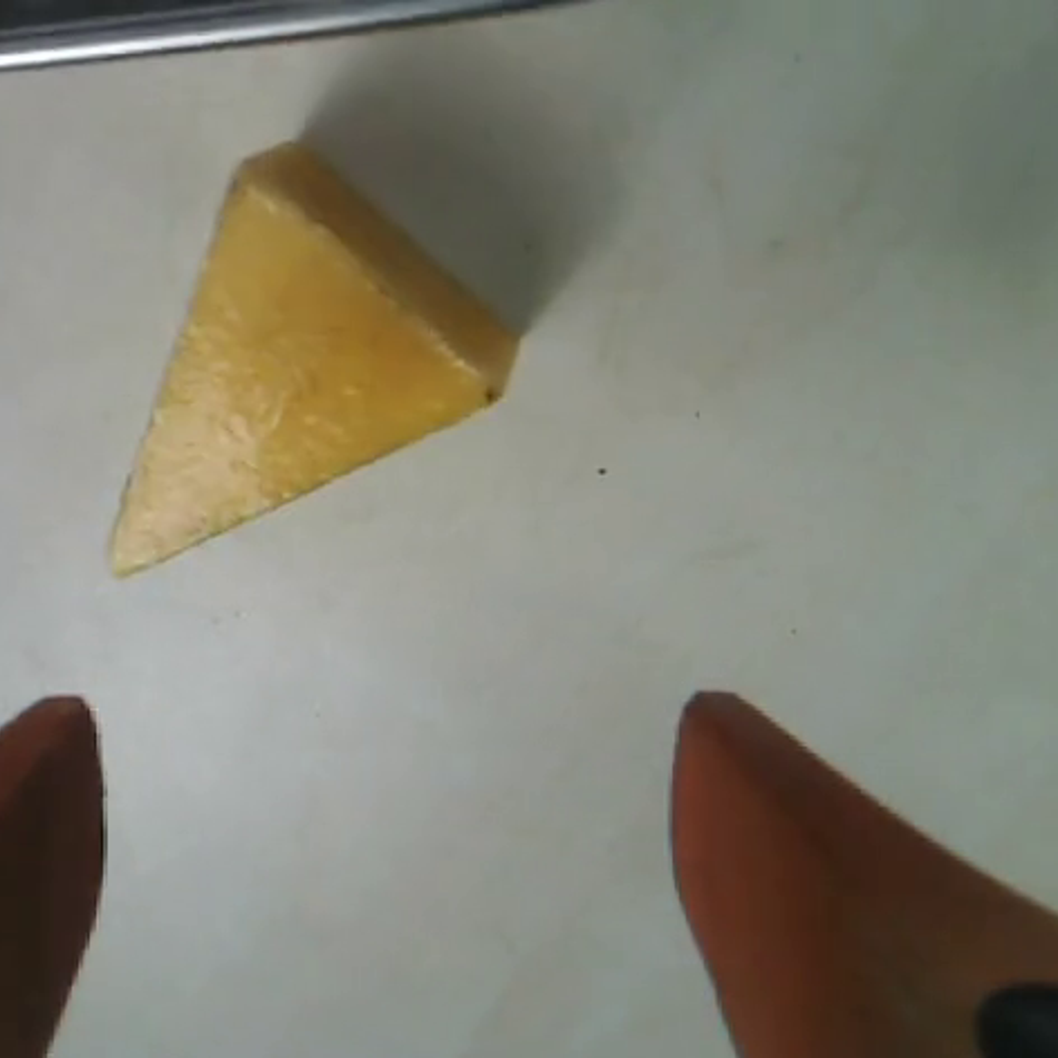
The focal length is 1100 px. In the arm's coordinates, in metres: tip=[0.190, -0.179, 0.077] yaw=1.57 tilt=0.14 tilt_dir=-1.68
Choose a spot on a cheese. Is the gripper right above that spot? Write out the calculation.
Cheese: at (299, 357)
Where the gripper would land: (450, 507)
Offset right in the image ≈ -0.019 m
Offset up in the image ≈ 0.034 m
Image right, in the arm's axes = (cos(yaw), sin(yaw)) = (cos(1.57), sin(1.57)) = (0.001, 1.000)
Image up, in the arm's axes = (-sin(yaw), cos(yaw)) = (-1.000, 0.001)
Move = offset right × image right + offset up × image up = -0.019 × (0.001, 1.000) + 0.034 × (-1.000, 0.001) = (-0.034, -0.019) m
New position = tip + move = (0.190, -0.179) + (-0.034, -0.019) = (0.156, -0.198) m
Length of the move = √((-0.034)² + (-0.019)²) = 0.039 m
Lined up (within 0.02 m)? 0.039 ≥ 0.02, so no
